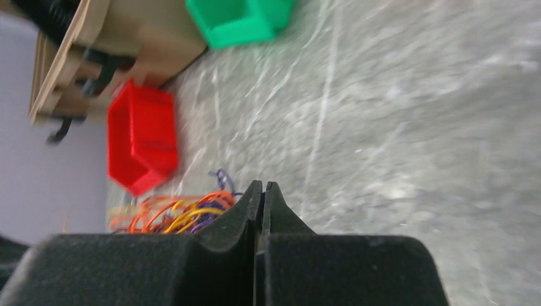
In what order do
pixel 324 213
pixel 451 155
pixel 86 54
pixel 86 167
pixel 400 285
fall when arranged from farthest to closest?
1. pixel 86 167
2. pixel 86 54
3. pixel 324 213
4. pixel 451 155
5. pixel 400 285

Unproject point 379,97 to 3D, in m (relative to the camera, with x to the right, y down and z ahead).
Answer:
(0.093, -0.049, 0.247)

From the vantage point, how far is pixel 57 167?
2.297 feet

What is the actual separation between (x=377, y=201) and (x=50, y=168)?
79.7 cm

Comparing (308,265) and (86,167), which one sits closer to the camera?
(308,265)

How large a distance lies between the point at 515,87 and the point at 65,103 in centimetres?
64.6

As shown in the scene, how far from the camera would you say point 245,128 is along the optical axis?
14.55 inches

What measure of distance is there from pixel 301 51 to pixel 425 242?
8.99 inches

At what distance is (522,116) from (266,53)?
0.884ft

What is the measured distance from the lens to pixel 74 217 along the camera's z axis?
2.306ft

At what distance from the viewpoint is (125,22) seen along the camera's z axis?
0.351 m

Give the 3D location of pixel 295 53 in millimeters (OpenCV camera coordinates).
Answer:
(24, -115, 322)

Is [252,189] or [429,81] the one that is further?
[429,81]

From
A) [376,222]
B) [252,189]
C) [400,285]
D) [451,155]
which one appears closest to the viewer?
[400,285]

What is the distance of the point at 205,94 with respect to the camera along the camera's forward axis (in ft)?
1.462

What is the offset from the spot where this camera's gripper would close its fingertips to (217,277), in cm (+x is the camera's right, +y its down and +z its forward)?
(-0.4, 0.3, -10.2)

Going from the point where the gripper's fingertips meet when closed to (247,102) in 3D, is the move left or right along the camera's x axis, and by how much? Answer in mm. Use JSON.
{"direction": "left", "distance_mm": 31}

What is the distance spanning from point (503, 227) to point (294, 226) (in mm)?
175

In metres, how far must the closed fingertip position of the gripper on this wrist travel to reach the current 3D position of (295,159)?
0.159

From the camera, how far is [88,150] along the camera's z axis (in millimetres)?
760

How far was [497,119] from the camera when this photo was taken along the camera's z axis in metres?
0.188

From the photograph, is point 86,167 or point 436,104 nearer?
point 436,104

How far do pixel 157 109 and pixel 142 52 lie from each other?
0.104 m

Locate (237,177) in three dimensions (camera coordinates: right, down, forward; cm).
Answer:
(-5.1, 3.4, 37.0)

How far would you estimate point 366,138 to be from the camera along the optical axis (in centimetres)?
25.2

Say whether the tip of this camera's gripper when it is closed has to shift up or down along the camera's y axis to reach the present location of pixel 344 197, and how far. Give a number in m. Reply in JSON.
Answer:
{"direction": "down", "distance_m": 0.024}

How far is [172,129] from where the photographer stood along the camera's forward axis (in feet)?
1.632
